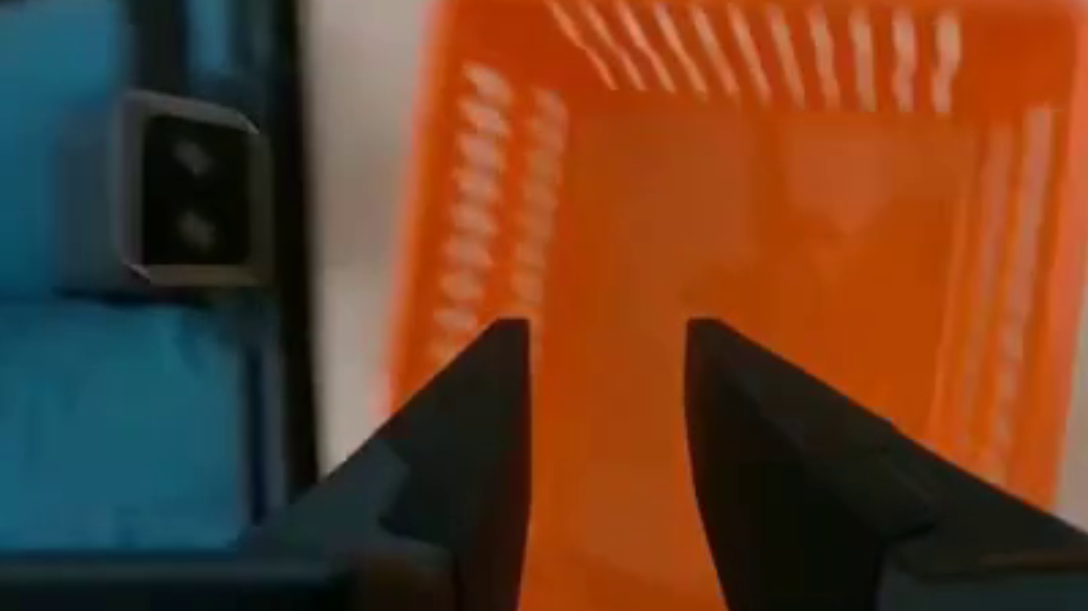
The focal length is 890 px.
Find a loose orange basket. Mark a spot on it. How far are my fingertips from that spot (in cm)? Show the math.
Where the fingertips would meet: pixel (627, 363), depth ≈ 10.9 cm
Loose orange basket: pixel (762, 184), depth ≈ 19.8 cm
Forward = object depth - fingertip depth = 19.8 - 10.9 = 8.9 cm
Right of the fingertips ≈ 3.9 cm
Down from the fingertips ≈ -2.5 cm
Total distance = sqrt(forward^2 + right^2 + down^2) = sqrt(8.9^2 + 3.9^2 + (-2.5)^2) = 10.0 cm
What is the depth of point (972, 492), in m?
0.062
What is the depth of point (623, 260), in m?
0.211
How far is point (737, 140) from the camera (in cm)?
20.1
